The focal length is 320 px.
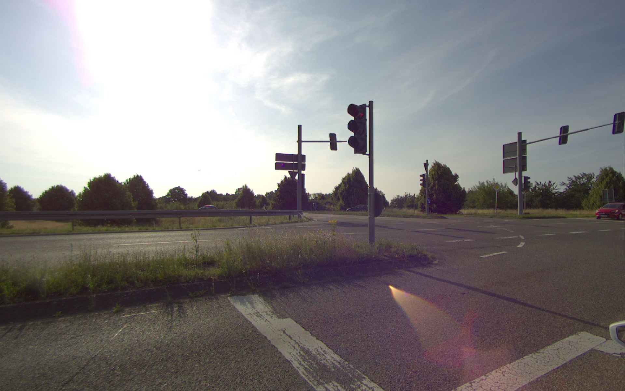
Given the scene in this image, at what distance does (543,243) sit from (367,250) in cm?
740

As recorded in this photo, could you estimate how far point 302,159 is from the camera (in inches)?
1034

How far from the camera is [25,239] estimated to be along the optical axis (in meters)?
9.49

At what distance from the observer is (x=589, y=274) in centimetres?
650

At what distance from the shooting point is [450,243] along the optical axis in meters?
10.2

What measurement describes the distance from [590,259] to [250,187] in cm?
7312

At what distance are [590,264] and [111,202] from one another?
42.3m

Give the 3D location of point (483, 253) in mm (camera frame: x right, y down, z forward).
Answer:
(4487, 1440, 8549)

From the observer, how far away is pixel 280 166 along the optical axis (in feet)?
85.0

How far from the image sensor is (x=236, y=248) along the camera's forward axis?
6.10 m

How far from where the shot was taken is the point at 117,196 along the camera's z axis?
38.0 meters

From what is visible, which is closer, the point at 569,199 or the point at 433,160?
the point at 433,160

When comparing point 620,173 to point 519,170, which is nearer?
point 519,170

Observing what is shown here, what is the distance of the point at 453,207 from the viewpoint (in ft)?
155

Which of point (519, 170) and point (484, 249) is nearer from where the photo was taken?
point (484, 249)

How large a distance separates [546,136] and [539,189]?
167 feet

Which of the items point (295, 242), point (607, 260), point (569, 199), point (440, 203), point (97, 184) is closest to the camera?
point (295, 242)

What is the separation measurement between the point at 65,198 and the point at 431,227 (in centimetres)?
8216

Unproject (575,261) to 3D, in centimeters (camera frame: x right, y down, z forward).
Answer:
(620, 146, 763)

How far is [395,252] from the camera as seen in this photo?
737 centimetres

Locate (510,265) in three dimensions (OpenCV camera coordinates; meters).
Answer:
(4.35, 1.44, 7.12)

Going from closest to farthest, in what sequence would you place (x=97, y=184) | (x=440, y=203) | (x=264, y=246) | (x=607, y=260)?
(x=264, y=246)
(x=607, y=260)
(x=97, y=184)
(x=440, y=203)

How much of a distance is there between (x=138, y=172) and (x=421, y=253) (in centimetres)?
5833
